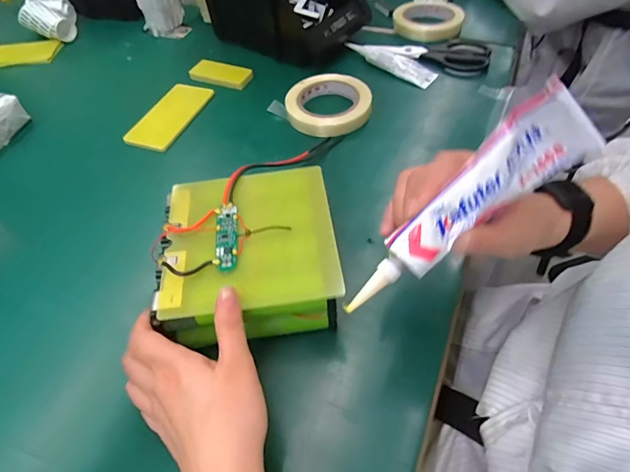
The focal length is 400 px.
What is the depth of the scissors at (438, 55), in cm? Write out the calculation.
Opposite edges: (349, 48), (491, 49)
Physical span parallel to the image plane ≈ 22.4 cm
Apparent span = √((491 - 349)² + (49 - 48)²) = 142 px
Depth = focal length · physical span / apparent span = 400 · 22.4 / 142 = 63.1 cm
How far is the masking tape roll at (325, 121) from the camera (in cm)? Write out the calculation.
Opposite edges: (282, 107), (372, 107)
Physical span parallel to the image plane ≈ 12.2 cm
Apparent span = 372 - 282 = 90 px
Depth = focal length · physical span / apparent span = 400 · 12.2 / 90 = 54.2 cm
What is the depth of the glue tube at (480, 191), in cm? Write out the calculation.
Opposite edges: (345, 310), (590, 120)
Physical span parallel to the image plane ≈ 18.6 cm
Apparent span = √((590 - 345)² + (310 - 120)²) = 310 px
Depth = focal length · physical span / apparent span = 400 · 18.6 / 310 = 24.0 cm
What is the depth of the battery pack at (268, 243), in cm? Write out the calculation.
Opposite edges: (156, 259), (340, 259)
Physical span parallel to the image plane ≈ 16.2 cm
Apparent span = 340 - 156 = 184 px
Depth = focal length · physical span / apparent span = 400 · 16.2 / 184 = 35.2 cm
